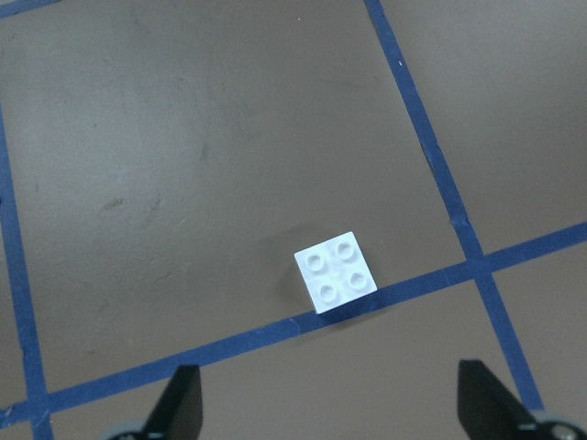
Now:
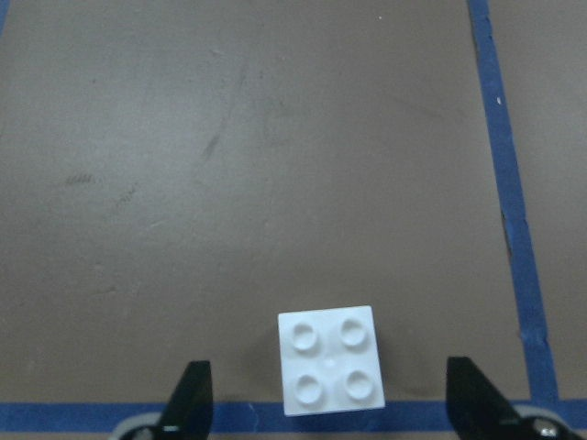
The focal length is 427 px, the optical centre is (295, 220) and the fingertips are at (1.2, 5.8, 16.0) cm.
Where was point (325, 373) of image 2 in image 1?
[335, 281]
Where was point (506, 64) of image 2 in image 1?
[399, 34]
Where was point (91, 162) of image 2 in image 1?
[118, 189]
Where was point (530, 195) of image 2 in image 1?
[437, 126]
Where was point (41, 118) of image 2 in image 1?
[65, 166]
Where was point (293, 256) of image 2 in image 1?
[289, 213]
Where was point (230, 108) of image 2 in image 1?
[209, 119]
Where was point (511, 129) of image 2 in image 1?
[413, 82]
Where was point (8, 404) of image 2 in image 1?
[125, 371]
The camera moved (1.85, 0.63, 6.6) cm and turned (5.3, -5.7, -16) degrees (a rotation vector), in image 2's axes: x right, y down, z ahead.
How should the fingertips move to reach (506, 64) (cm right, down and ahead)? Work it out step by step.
In image 1: (399, 34)
Lens distortion: small
Without the rotation = (399, 34) rotated by (-5.3, 5.7, 16) degrees = (483, 115)
Parallax in y = 115 - 64 = 51 px
Pixels from centre = 115 - 220 = -105 px
Depth = (focal length * move down - pixels from centre * move ahead) / parallax = (427 * 0.63 - (-105) * 6.6) / 51 = (269.01 - (-693)) / 51 = 962.01 / 51 = 18.9 cm
Right of the camera = (x - centre x) * depth / focal length = (506 - 295) * 18.9 / 427 = 9.3 cm
Down from the camera = (y - centre y) * depth / focal length = (64 - 220) * 18.9 / 427 = -6.9 cm
From the fingertips = (right, down, depth) - fingertips = (9.3, -6.9, 18.9) - (1.2, 5.8, 16.0) = (8.1, -12.7, 2.9) cm
Between the fingers? no
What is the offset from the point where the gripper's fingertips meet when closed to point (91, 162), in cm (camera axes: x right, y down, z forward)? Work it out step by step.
In image 1: (118, 189)
Lens distortion: small
Without the rotation = (118, 189) rotated by (-5.3, 5.7, 16) degrees = (176, 189)
Parallax in x = 176 - 91 = 85 px
Pixels from centre = 176 - 295 = -119 px
Depth = (focal length * move right - pixels from centre * move ahead) / parallax = (427 * 1.85 - (-119) * 6.6) / 85 = (789.95 - (-785.4)) / 85 = 1575.35 / 85 = 18.5 cm
Right of the camera = (x - centre x) * depth / focal length = (91 - 295) * 18.5 / 427 = -8.8 cm
Down from the camera = (y - centre y) * depth / focal length = (162 - 220) * 18.5 / 427 = -2.5 cm
From the fingertips = (right, down, depth) - fingertips = (-8.8, -2.5, 18.5) - (1.2, 5.8, 16.0) = (-10.0, -8.3, 2.5) cm
Between the fingers? no
